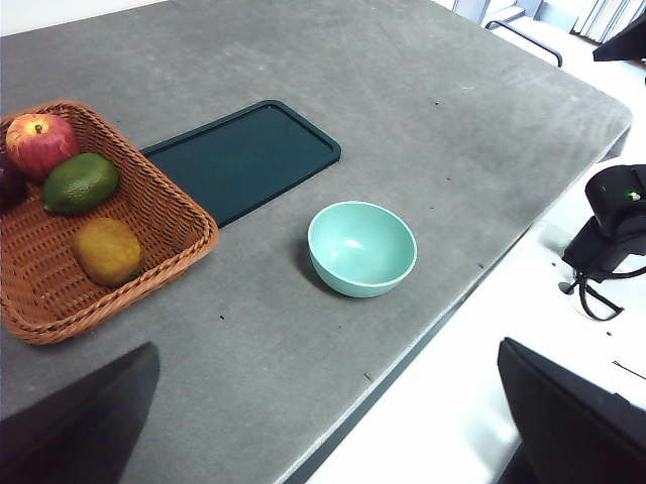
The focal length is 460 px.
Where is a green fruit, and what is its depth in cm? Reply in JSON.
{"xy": [84, 180], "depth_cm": 48.0}
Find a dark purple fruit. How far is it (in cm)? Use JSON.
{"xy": [12, 180], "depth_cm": 47.9}
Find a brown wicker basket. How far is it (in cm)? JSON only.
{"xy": [52, 303], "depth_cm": 43.5}
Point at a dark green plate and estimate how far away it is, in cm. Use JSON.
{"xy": [234, 163], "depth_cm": 61.8}
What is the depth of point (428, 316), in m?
0.512
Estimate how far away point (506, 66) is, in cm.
94.0
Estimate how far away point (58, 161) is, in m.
0.494
